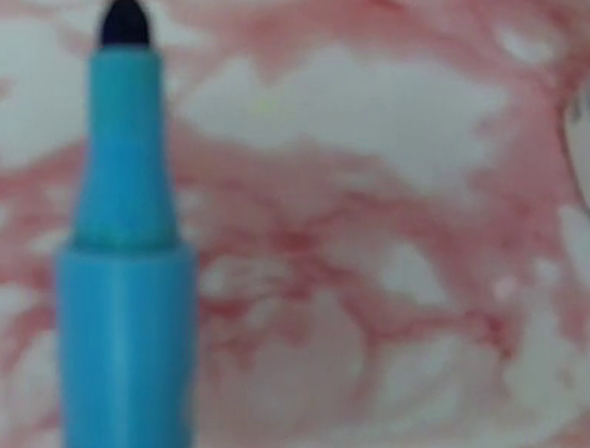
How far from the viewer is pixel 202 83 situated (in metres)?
0.190

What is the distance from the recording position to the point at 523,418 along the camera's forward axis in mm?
187

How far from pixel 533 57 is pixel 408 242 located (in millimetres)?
92

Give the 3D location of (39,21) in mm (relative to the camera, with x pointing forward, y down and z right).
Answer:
(185, -67, -81)

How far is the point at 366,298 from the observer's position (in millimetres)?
185

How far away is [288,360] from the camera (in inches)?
6.95

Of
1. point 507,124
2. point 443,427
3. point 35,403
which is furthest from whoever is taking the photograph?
point 507,124

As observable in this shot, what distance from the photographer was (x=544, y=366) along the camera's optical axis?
0.192 m

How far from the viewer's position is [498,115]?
0.208 m

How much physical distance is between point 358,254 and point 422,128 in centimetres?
4.8

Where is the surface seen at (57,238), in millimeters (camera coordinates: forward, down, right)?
(171, 4, -68)

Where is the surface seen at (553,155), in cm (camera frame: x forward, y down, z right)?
(20.9, -2.3, 9.5)

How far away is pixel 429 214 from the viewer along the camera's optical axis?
0.195m

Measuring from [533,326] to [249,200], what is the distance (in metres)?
0.103

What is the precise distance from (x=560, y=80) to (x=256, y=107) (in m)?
0.121

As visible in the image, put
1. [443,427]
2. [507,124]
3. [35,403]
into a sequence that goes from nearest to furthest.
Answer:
[35,403], [443,427], [507,124]

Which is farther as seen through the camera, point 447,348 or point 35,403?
point 447,348

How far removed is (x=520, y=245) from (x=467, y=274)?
0.077ft

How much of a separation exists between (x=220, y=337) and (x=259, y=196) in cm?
4.3

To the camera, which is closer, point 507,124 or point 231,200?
point 231,200

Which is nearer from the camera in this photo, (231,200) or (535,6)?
(231,200)

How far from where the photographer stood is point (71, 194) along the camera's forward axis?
17.4 centimetres

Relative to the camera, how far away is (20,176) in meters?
0.173
